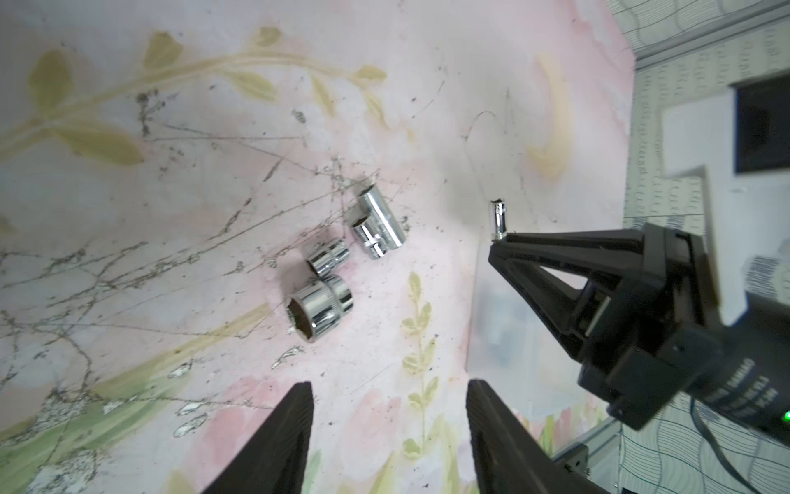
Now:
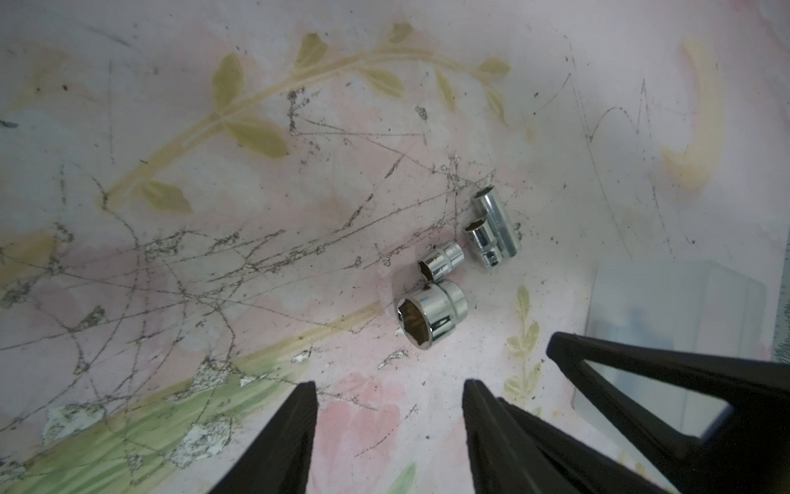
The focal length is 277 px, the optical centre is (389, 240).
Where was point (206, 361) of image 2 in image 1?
[54, 394]
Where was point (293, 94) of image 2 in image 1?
[143, 97]
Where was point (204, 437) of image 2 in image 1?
[59, 478]
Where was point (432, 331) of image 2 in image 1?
[315, 326]
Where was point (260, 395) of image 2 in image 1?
[131, 419]
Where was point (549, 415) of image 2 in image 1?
[445, 381]
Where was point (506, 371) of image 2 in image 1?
[403, 350]
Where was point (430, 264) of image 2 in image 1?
[315, 262]
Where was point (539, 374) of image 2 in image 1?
[434, 348]
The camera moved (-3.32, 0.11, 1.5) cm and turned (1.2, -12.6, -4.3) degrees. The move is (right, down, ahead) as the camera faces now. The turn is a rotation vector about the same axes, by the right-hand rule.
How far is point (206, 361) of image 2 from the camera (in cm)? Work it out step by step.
In image 1: (54, 394)
Lens distortion: small, but non-square pixels can throw off triangulation
Depth ≈ 13.6 cm
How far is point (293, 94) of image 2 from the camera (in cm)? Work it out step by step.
In image 1: (143, 97)
Lens distortion: small, but non-square pixels can throw off triangulation
Depth ≈ 14.6 cm
